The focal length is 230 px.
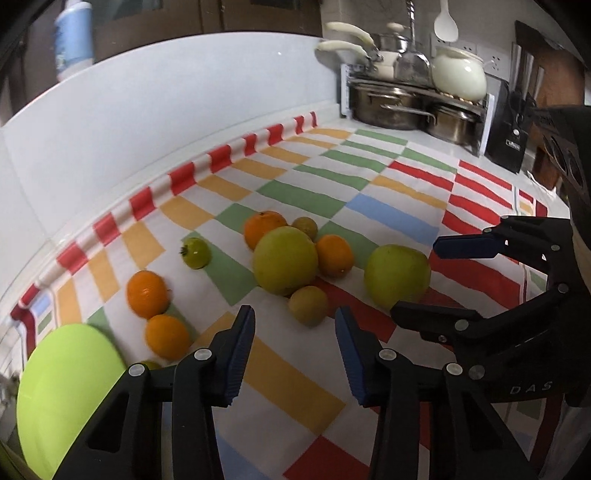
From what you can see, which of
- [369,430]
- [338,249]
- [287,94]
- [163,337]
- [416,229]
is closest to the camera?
[369,430]

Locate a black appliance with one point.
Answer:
[509, 128]

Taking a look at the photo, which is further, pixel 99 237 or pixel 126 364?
pixel 99 237

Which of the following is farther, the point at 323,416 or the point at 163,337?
the point at 163,337

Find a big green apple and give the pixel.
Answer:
[396, 276]

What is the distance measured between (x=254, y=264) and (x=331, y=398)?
0.345 feet

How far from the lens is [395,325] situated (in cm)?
15.0

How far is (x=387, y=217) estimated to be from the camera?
0.798 feet

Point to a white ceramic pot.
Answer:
(460, 74)

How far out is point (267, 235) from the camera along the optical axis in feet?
0.544

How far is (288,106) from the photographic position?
0.456m

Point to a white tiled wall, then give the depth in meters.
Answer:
(166, 109), 0.265 meters

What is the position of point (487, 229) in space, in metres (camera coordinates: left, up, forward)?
(-0.142, 0.010, 0.128)

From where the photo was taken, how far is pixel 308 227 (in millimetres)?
208

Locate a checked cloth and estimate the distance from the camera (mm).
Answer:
[392,219], 241 mm

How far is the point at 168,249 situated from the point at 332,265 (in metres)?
0.179

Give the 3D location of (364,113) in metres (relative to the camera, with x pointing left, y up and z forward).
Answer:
(-0.183, 0.341, 0.534)

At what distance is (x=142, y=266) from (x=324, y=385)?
0.713 ft

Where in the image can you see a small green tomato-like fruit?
(196, 252)

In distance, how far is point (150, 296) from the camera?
0.153m

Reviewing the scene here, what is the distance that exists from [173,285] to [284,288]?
112 mm

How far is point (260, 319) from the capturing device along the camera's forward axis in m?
0.164

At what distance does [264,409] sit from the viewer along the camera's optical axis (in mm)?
113
